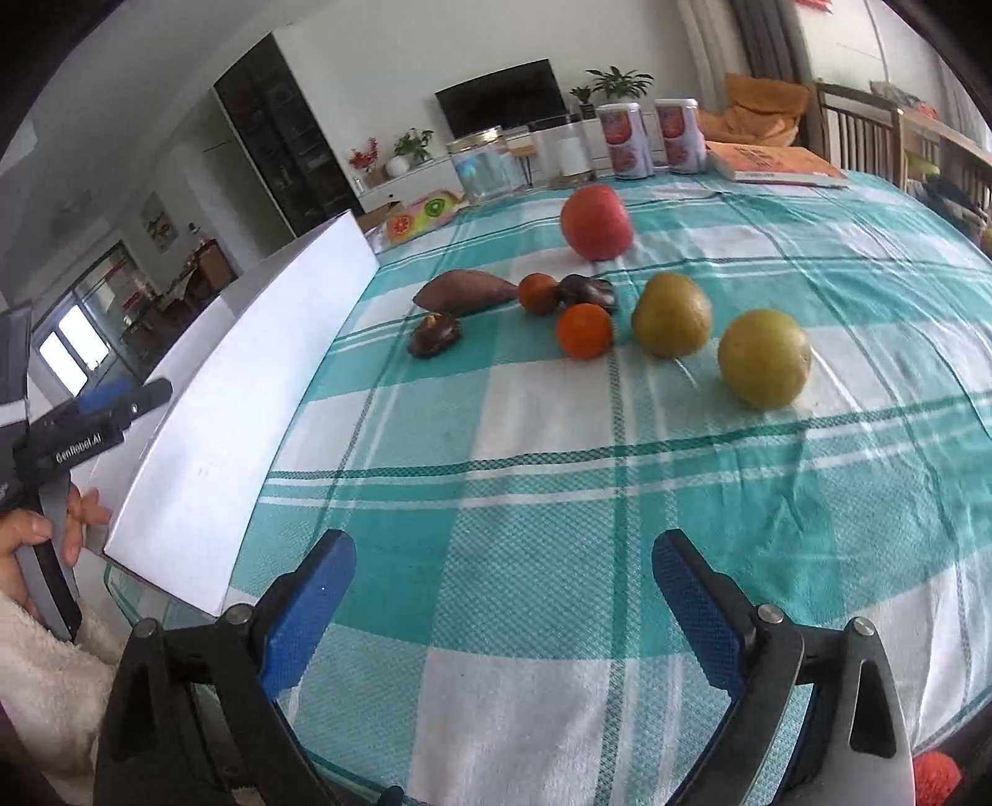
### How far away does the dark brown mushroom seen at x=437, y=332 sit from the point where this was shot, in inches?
10.9 inches

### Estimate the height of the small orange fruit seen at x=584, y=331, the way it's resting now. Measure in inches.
1.0 inches

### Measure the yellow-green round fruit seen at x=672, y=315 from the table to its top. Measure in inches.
1.7 inches

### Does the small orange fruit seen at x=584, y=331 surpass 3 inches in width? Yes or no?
no

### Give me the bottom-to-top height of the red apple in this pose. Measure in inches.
2.5 inches

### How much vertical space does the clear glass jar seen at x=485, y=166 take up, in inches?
4.7 inches

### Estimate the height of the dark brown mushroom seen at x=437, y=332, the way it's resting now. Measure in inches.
0.9 inches

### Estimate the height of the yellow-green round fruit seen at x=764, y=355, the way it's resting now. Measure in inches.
1.7 inches

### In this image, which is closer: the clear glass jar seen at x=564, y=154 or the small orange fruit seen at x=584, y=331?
the small orange fruit

